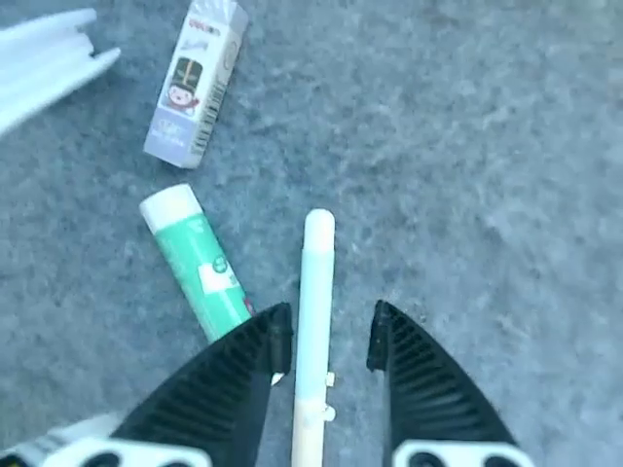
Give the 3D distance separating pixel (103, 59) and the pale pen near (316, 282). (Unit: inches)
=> 4.7 inches
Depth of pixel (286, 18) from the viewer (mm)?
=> 167 millimeters
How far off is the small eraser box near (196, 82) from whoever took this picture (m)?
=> 0.162 meters
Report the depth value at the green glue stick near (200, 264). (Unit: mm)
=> 166 millimeters
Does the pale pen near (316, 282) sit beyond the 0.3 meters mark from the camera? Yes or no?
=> no
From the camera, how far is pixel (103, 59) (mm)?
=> 172 millimeters
